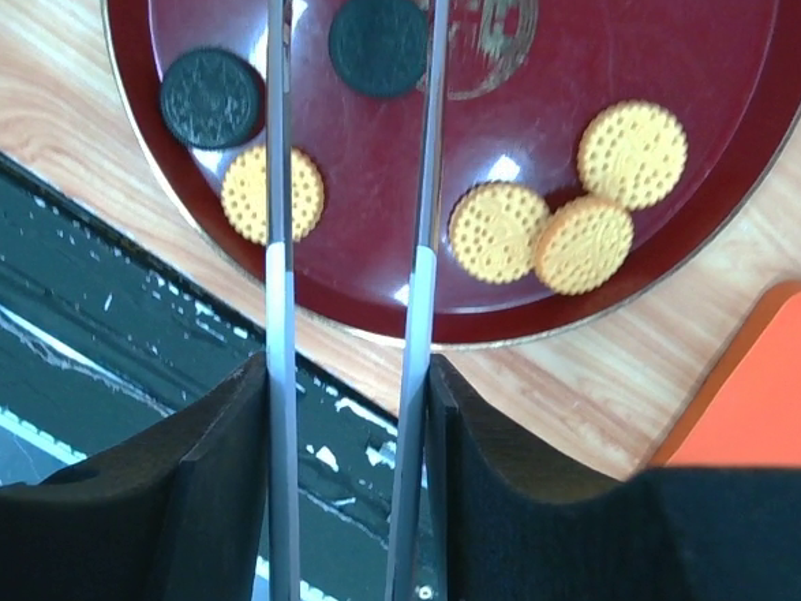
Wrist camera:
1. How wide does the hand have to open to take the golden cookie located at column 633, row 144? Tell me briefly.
Something like 1.9 inches.
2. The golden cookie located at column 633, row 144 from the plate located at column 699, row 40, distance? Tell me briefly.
approx 2.2 inches
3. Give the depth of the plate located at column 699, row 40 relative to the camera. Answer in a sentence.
I'd say 10.3 inches.
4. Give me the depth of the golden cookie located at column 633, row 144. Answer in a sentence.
It's roughly 10.4 inches from the lens.
